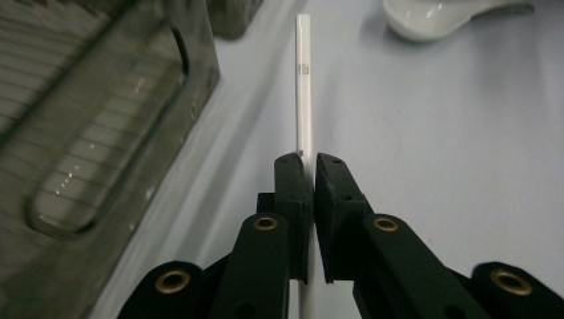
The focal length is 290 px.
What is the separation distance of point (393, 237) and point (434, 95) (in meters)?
0.142

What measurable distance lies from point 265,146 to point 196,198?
45 mm

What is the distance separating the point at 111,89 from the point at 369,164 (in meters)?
0.120

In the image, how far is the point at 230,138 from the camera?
15.8 cm

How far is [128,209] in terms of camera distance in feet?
0.394

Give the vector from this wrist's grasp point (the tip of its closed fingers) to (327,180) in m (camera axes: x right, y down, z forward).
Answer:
(0.004, -0.001, -0.026)

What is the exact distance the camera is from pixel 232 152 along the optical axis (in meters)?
0.154

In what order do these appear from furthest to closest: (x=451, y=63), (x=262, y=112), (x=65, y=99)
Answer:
(x=451, y=63) > (x=262, y=112) > (x=65, y=99)

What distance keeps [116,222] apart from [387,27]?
0.209 metres

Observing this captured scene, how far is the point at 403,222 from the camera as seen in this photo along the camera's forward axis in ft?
0.238

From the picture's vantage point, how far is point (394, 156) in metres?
0.155

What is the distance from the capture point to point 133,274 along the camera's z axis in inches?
4.86

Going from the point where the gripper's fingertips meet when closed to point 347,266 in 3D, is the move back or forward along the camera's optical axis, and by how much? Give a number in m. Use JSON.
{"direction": "back", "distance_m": 0.034}

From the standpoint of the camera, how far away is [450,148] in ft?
0.521

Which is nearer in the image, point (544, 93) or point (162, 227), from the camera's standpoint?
point (162, 227)

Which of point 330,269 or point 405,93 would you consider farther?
point 405,93

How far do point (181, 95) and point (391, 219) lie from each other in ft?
0.357

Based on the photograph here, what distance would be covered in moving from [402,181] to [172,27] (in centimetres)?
12.8

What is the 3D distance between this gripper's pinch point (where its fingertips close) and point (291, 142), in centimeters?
4.8

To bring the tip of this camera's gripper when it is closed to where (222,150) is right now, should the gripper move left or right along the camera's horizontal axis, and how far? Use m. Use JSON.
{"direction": "left", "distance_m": 0.041}

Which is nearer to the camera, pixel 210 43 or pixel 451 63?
pixel 210 43

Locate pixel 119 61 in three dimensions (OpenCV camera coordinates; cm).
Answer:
(-5.2, -3.1, 9.2)

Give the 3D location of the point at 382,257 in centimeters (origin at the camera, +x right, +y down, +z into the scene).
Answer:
(2.1, 2.1, 6.1)

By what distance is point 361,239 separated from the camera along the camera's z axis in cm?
7.2

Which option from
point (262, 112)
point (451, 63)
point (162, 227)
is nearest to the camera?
point (162, 227)

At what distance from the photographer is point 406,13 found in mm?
197

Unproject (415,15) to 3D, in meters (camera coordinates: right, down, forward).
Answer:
(0.092, -0.100, 0.197)
